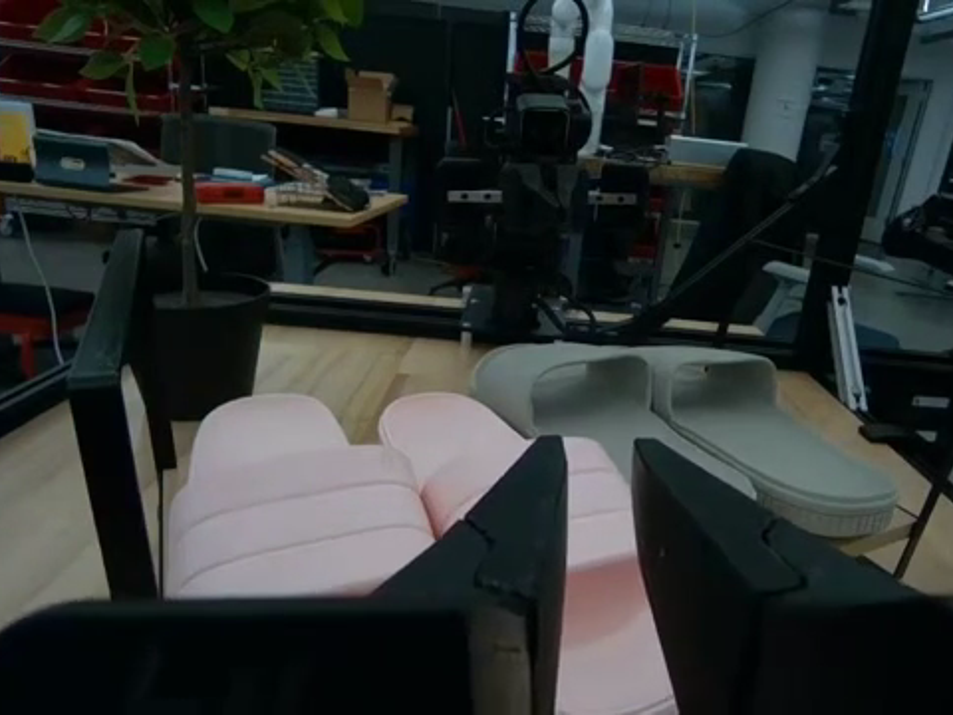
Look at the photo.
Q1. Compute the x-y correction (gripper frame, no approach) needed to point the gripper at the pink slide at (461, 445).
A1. 54 mm to the left and 105 mm down

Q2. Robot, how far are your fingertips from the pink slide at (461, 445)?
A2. 244 mm

